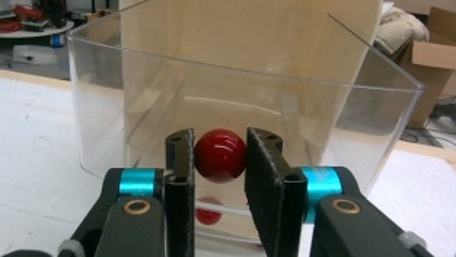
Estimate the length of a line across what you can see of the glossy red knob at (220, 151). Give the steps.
True size ≈ 1.9 cm
Edge pixels: (220, 129), (220, 183)
Size in the image = 183 - 129 = 54 px
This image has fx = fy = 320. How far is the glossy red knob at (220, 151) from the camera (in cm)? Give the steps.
Depth = focal length × true size / size in the image = 320 × 1.9 / 54 = 11.3 cm
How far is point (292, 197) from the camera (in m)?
0.076
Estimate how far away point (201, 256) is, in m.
0.231
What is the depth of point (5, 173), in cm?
28.7
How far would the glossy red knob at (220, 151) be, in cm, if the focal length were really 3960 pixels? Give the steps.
Depth = focal length × true size / size in the image = 3960 × 1.9 / 54 = 139.3 cm
